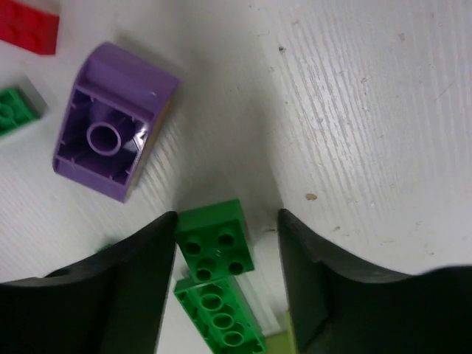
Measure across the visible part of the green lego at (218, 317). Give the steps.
Actual span ≈ 3.2 cm
Edge pixels: (197, 329), (246, 303)
Span in the image = √((246 − 197)² + (329 − 303)²) = 55 px
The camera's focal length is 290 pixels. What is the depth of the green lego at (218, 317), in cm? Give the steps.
Distance = focal length × actual span ÷ span in the image = 290 × 3.2 ÷ 55 = 16.9 cm
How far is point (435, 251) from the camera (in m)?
0.159
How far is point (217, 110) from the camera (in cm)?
12.9
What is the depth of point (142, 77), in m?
0.111
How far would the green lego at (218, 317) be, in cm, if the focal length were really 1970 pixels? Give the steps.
Distance = focal length × actual span ÷ span in the image = 1970 × 3.2 ÷ 55 = 114.6 cm
